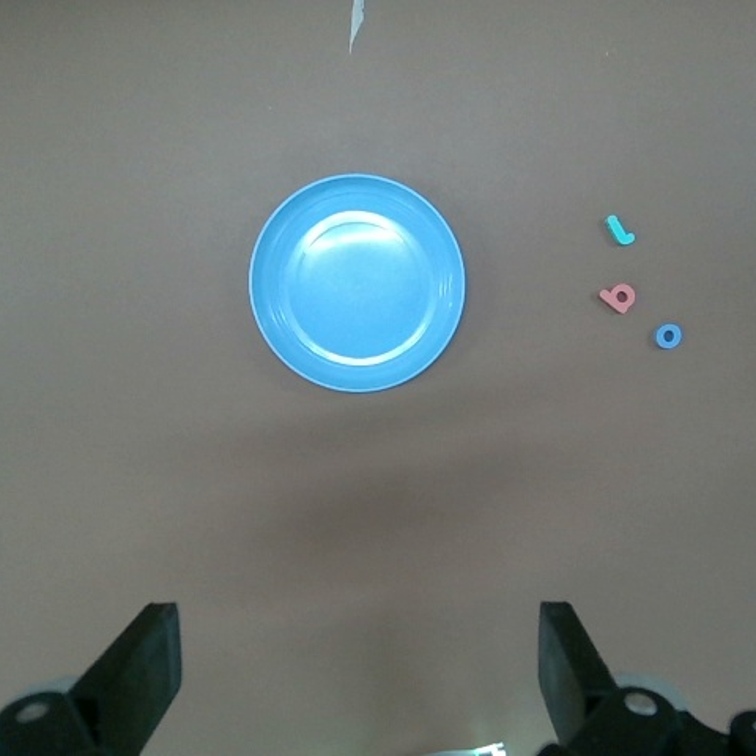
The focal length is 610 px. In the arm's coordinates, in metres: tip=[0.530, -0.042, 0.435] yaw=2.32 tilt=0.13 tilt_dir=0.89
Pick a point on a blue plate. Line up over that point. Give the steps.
Blue plate: pixel (359, 285)
Going straight down, the gripper lands at: (380, 353)
Gap right in the image ≈ -0.018 m
Gap up in the image ≈ 0.064 m
Image right, in the arm's axes = (cos(yaw), sin(yaw)) = (cos(2.32), sin(2.32)) = (-0.681, 0.732)
Image up, in the arm's axes = (-sin(yaw), cos(yaw)) = (-0.732, -0.681)
Move = gap right × image right + gap up × image up = -0.018 × (-0.681, 0.732) + 0.064 × (-0.732, -0.681) = (-0.035, -0.057) m
New position = tip + move = (0.530, -0.042) + (-0.035, -0.057) = (0.495, -0.099) m
Distance to move = √((-0.035)² + (-0.057)²) = 0.067 m
Already lined up (within 0.02 m)? 0.067 ≥ 0.02, so no
